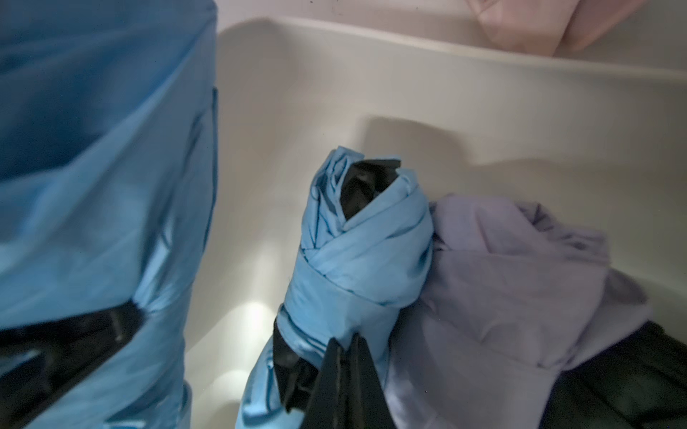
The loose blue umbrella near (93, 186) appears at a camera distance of 5.4 cm.
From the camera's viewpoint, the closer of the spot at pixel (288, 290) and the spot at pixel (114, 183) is the spot at pixel (114, 183).
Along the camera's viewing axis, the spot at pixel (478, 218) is 10.0 cm out.
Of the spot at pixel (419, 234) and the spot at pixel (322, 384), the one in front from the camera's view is the spot at pixel (322, 384).
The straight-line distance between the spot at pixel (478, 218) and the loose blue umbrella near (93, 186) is 12.2 cm.
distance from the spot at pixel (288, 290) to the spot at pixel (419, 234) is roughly 5.5 cm
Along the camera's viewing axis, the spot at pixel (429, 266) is 10.2 cm out.
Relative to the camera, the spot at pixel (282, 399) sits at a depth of 8.8 cm.
